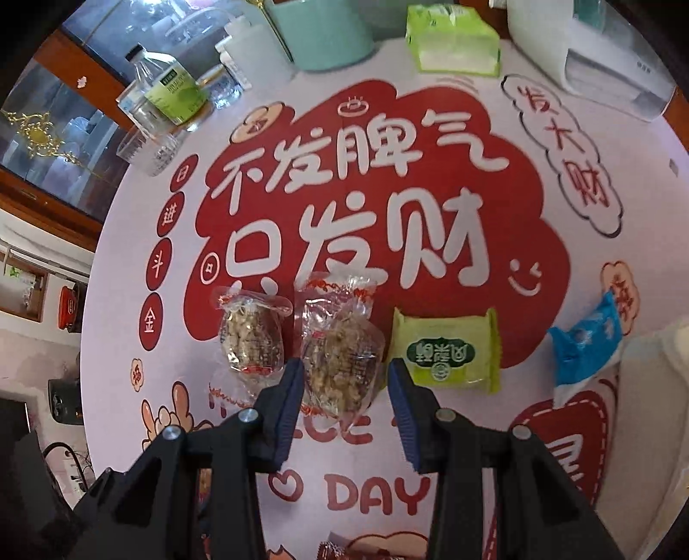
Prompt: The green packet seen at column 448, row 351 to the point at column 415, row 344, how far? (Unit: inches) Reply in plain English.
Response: The green packet seen at column 448, row 351 and the point at column 415, row 344 sit about 0.7 in from each other.

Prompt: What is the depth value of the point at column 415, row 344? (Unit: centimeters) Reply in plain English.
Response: From the viewpoint of this photo, the point at column 415, row 344 is 13.7 cm away.

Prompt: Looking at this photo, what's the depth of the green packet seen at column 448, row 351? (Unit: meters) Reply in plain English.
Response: Along the camera's viewing axis, the green packet seen at column 448, row 351 is 0.132 m out.

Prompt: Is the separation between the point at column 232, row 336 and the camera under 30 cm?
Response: Yes

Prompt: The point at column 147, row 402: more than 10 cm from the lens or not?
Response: Yes

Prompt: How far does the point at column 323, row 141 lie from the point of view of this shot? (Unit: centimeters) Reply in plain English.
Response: The z-distance from the camera to the point at column 323, row 141 is 21.5 cm.

